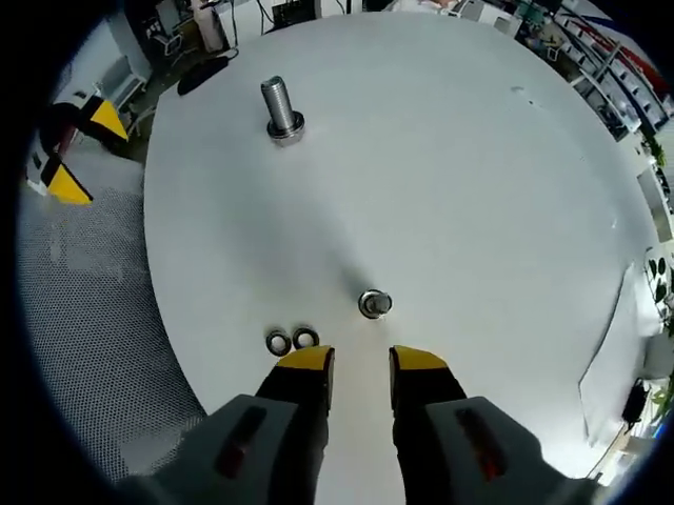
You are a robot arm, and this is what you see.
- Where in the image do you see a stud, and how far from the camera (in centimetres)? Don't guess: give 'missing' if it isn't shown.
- (374, 304), 14.4 cm
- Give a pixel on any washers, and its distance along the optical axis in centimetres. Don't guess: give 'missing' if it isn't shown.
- (293, 340), 14.3 cm
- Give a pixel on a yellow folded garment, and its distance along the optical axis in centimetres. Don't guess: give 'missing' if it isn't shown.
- missing
